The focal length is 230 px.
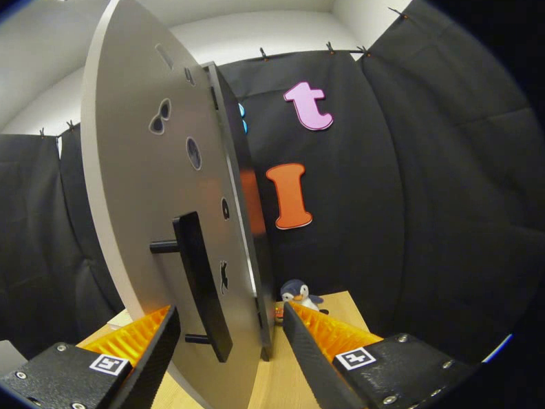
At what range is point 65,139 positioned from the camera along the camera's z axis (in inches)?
32.62

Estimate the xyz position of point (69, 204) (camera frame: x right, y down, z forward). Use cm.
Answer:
(-106.8, -1.8, 84.6)

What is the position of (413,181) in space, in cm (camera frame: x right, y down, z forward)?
(62.3, -11.9, 84.1)

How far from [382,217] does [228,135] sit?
77.8 cm

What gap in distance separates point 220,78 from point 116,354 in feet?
1.847

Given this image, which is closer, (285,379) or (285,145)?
(285,379)

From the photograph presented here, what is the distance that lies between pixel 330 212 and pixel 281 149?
0.360 metres

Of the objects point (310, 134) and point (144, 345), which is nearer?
point (144, 345)

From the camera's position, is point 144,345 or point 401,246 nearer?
point 144,345

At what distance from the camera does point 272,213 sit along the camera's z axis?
0.939m

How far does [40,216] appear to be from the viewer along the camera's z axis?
0.698 metres

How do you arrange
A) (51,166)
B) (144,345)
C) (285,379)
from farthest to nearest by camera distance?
(51,166) > (285,379) > (144,345)

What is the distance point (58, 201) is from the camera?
802 millimetres

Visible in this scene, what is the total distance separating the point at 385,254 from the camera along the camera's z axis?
91.6 centimetres

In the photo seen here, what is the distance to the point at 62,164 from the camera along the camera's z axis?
833 mm

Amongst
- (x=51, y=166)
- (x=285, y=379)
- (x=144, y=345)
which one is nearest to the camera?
(x=144, y=345)

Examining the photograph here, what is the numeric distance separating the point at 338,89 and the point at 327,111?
15.1cm

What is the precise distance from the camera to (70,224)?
32.99 inches

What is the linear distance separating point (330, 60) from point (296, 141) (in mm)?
544

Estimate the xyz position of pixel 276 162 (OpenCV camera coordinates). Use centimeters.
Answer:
(2.0, -19.7, 92.3)

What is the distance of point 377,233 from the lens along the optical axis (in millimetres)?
912

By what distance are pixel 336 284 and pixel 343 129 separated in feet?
2.548

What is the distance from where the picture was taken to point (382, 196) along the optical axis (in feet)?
2.935
